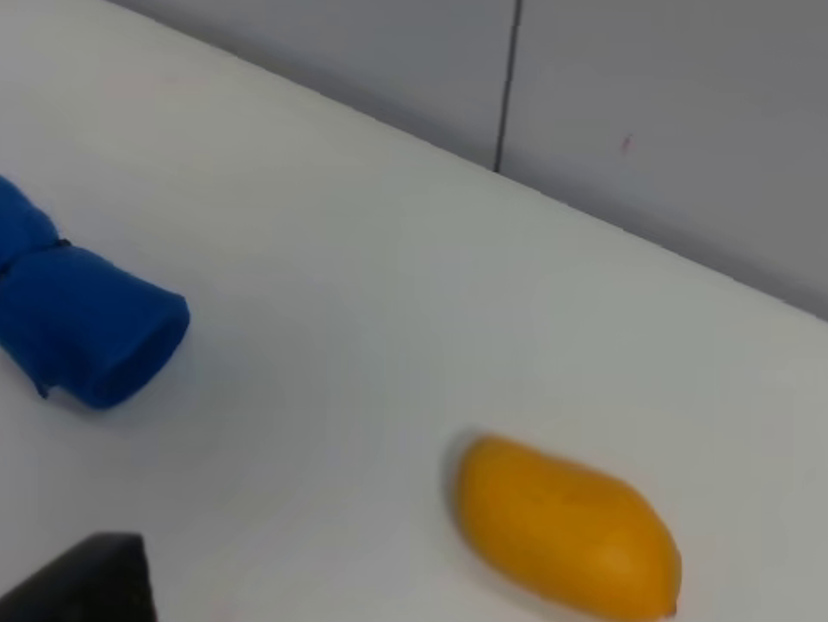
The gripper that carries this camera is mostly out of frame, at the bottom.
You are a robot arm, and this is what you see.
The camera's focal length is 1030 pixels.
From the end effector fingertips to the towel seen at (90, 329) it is 421 millimeters.
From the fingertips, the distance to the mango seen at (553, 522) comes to 360 millimeters.
